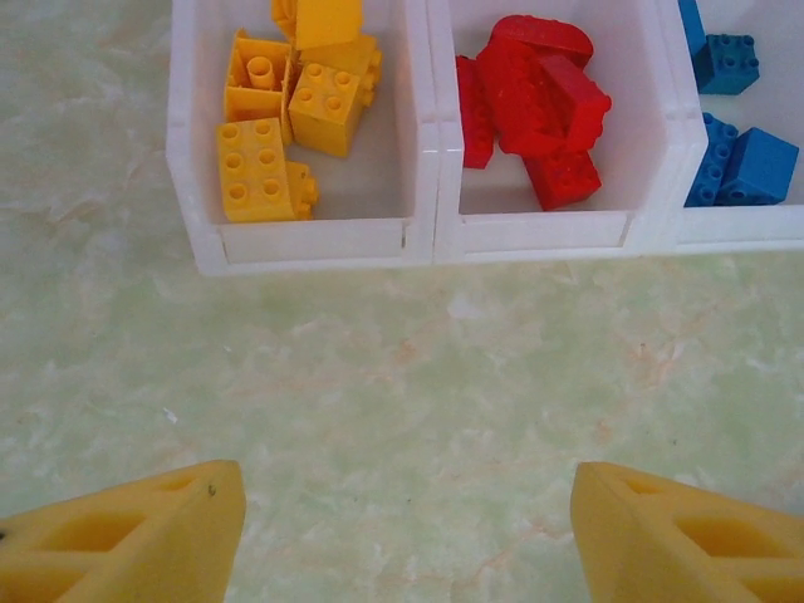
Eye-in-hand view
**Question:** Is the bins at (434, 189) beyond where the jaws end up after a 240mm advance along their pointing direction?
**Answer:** no

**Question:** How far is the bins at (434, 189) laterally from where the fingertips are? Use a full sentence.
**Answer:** For the fingers to line up with the bins at (434, 189), the hand should shift 11mm right.

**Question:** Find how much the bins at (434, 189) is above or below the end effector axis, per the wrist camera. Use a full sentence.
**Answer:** Aligning the fingers with the bins at (434, 189), as seen in the wrist camera, takes a vertical move of 4mm up.

